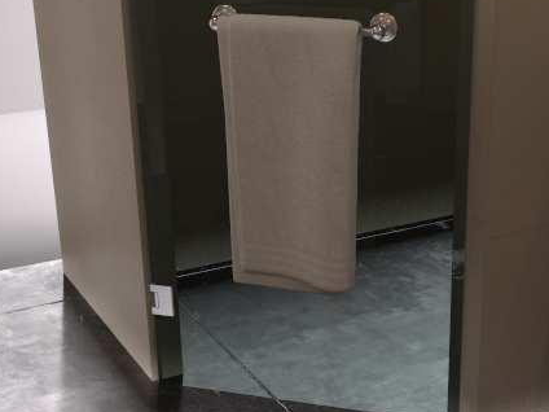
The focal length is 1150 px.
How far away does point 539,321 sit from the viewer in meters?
2.60

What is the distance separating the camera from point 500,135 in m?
2.39

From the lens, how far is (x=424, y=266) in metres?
5.36

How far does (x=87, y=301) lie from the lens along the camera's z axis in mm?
3406

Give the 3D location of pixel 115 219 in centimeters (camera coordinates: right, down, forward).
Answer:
(-40, 4, 297)

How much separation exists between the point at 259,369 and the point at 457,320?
42.3 inches

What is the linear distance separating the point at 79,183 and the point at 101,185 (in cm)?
22

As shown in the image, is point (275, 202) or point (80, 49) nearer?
point (275, 202)

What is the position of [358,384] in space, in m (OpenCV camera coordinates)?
(0.38, 0.81, 5.17)

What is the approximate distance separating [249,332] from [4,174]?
1523 millimetres

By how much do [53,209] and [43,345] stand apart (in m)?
1.11

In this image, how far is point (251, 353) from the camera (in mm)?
5481

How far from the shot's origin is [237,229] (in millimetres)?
2627

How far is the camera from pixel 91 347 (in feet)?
10.3

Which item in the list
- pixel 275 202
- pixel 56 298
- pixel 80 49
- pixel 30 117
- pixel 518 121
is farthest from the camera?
pixel 30 117

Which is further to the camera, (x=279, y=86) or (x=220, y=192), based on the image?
(x=220, y=192)

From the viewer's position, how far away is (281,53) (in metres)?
2.42

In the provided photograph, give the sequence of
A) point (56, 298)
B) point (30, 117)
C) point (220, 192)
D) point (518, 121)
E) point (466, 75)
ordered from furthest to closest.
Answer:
point (220, 192) → point (30, 117) → point (466, 75) → point (56, 298) → point (518, 121)

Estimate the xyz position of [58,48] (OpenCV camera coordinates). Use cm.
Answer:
(-58, -42, 317)

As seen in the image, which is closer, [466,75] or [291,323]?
[466,75]

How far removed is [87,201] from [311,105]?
990mm

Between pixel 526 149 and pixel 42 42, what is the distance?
1.53 metres

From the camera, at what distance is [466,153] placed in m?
4.76
